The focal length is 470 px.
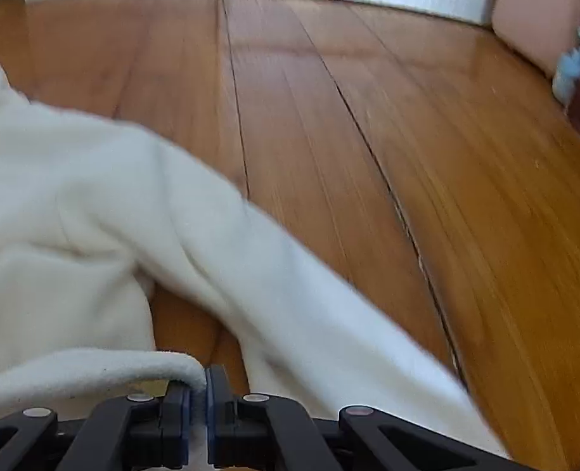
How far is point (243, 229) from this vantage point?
255mm

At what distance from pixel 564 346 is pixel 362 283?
172mm

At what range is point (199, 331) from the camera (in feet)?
0.875

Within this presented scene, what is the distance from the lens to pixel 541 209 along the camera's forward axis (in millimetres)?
447

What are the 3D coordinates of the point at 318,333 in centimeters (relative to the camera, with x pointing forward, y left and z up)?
(21.9, -1.4, -4.5)

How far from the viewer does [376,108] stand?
0.549m

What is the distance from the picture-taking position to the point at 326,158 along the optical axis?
1.465 feet

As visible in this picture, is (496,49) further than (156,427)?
Yes

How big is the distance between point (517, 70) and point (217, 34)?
57.1cm

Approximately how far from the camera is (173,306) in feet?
0.932

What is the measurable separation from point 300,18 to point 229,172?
20.63 inches

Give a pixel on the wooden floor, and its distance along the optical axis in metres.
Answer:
[332, 85], 0.580 metres

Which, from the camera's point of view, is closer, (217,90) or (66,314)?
(66,314)

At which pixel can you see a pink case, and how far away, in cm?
(541, 16), 81.5 cm

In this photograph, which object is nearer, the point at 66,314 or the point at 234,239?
the point at 66,314

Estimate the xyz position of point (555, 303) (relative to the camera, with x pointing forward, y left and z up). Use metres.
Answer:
(0.348, -0.225, -0.050)

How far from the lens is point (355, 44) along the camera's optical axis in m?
0.725

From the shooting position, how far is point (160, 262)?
238 mm

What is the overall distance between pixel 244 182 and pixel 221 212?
0.141 meters
